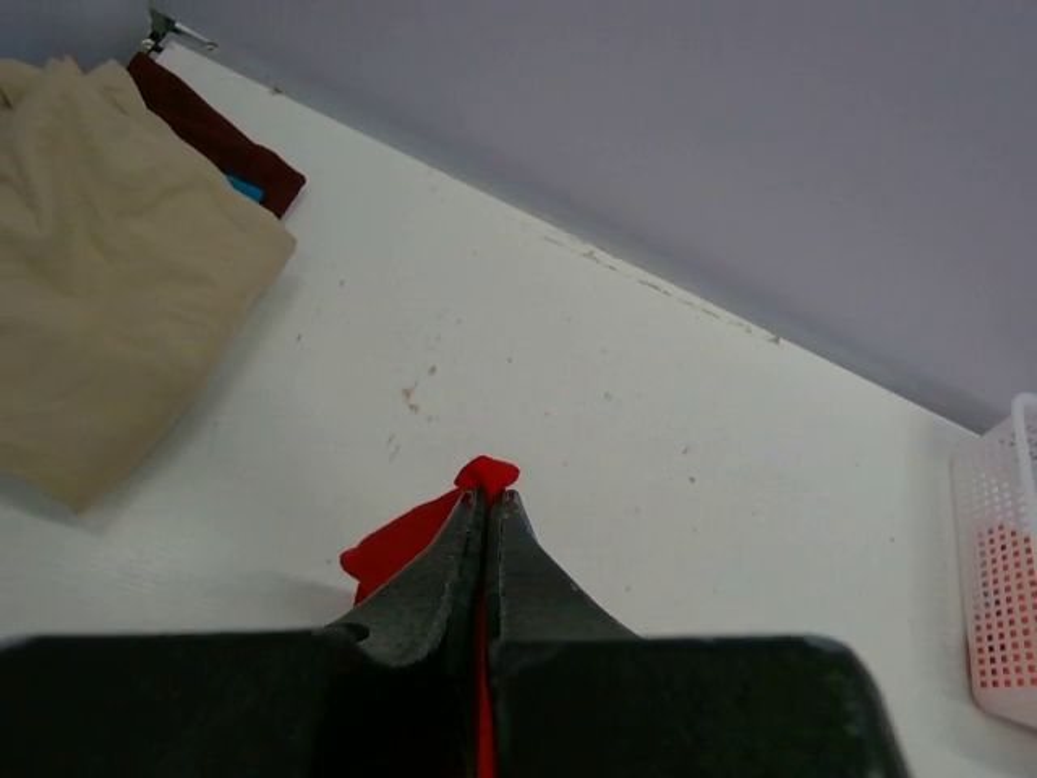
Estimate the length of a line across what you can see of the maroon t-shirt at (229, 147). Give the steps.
Real size ≈ 15.9 cm
Edges: (129, 65), (293, 199)
Size in the image = √((293 - 129)² + (199 - 65)²) = 212 px
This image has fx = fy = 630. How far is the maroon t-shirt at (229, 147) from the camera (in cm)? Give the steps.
Depth = focal length × real size / size in the image = 630 × 15.9 / 212 = 47.2 cm
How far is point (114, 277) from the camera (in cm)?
37.7
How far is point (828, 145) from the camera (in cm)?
51.6
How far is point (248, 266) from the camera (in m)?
0.422
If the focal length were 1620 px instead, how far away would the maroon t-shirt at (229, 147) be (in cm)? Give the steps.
Depth = focal length × real size / size in the image = 1620 × 15.9 / 212 = 121.5 cm
